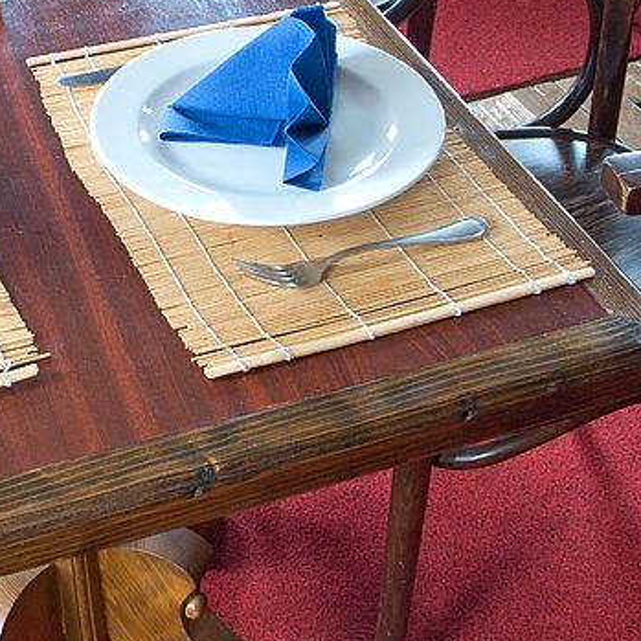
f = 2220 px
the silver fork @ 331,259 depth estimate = 146.1 centimeters
